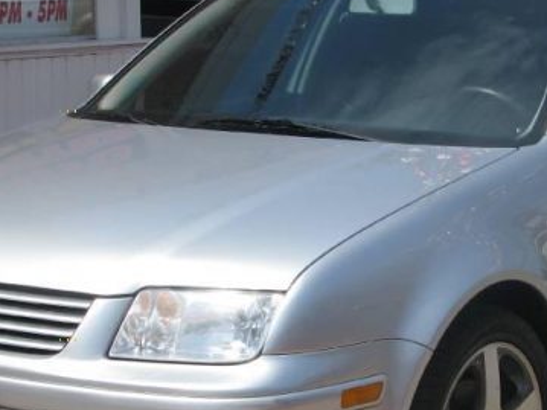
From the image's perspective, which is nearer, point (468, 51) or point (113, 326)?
point (113, 326)

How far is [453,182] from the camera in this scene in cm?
458

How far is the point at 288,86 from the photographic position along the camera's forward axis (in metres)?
5.36

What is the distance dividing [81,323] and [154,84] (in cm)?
174

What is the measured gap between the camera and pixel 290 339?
4019 millimetres

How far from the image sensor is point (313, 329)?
4.04 metres

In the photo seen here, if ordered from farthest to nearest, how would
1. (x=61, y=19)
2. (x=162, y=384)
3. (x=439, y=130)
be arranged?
1. (x=61, y=19)
2. (x=439, y=130)
3. (x=162, y=384)

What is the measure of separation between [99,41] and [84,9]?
239 mm

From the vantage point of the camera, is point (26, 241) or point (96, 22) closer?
point (26, 241)

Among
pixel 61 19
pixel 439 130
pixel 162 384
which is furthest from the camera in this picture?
pixel 61 19

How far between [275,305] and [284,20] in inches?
70.9

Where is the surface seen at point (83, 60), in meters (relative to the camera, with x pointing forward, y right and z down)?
(9.73, -1.06, -0.81)

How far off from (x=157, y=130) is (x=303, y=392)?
4.89 ft

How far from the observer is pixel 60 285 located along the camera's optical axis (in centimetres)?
418

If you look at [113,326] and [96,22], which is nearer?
[113,326]

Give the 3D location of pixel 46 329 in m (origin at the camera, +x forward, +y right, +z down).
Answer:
(4.16, -0.54, 0.30)

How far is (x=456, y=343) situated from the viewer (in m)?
4.36

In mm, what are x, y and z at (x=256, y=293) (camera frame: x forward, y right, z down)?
(4066, -39, 208)

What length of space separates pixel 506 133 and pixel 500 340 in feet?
2.31

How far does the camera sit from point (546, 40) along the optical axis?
522 centimetres

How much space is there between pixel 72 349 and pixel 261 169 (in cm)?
86

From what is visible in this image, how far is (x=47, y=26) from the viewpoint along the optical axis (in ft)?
32.2

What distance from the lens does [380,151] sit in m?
4.81
